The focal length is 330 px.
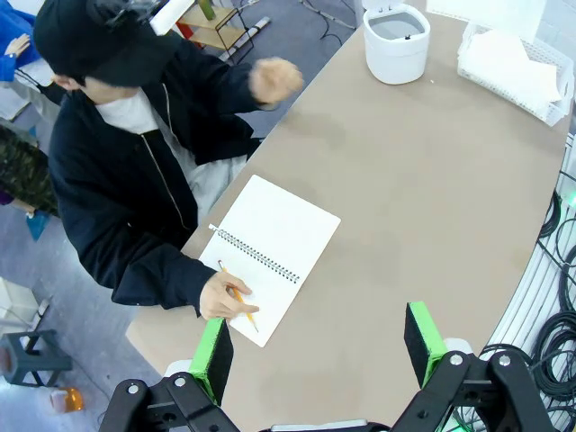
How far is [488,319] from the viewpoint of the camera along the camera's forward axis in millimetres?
523

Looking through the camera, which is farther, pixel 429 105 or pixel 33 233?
pixel 33 233

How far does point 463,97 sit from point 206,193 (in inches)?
26.27

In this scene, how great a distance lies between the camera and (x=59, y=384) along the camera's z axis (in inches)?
55.47

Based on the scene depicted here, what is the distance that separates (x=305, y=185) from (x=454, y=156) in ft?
1.15

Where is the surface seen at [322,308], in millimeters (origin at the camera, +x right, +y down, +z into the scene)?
(75, 152, 566)

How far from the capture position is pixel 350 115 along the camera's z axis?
2.331ft

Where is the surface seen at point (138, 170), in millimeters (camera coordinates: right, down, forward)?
(-279, -103, 592)

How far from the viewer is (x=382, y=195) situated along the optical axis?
2.097 feet

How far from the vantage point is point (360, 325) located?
55.0cm

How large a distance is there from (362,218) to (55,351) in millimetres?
1865

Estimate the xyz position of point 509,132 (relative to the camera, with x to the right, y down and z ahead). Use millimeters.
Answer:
(548, -216, 627)

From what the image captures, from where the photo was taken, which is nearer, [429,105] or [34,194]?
[429,105]

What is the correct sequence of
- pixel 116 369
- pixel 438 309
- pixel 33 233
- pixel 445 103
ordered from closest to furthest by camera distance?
pixel 438 309, pixel 445 103, pixel 116 369, pixel 33 233

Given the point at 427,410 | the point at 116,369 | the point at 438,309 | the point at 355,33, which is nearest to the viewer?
the point at 427,410

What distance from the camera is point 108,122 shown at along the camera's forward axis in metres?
0.53

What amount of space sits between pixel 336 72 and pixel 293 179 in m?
0.33

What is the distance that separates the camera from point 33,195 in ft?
5.08

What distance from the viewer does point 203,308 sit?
516mm

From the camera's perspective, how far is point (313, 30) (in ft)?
5.77

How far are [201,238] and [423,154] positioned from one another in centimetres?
51.1

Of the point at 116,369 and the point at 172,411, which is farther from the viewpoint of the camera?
the point at 116,369

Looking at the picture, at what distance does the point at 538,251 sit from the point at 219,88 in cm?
90.7
